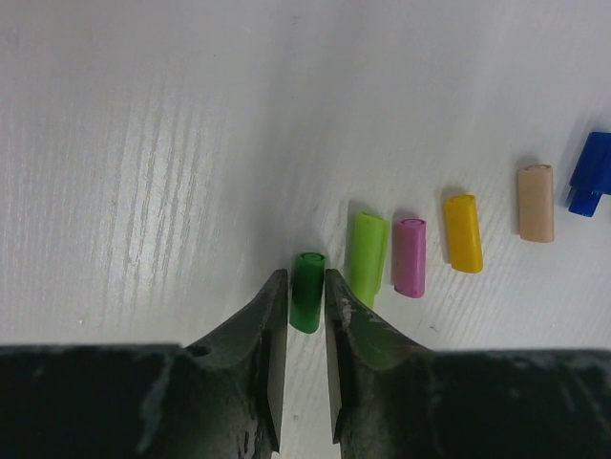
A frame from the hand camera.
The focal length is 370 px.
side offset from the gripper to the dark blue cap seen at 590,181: Right 4.5 inches
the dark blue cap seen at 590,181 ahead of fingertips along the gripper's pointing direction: 1.1 inches
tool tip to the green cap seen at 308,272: 0.3 inches
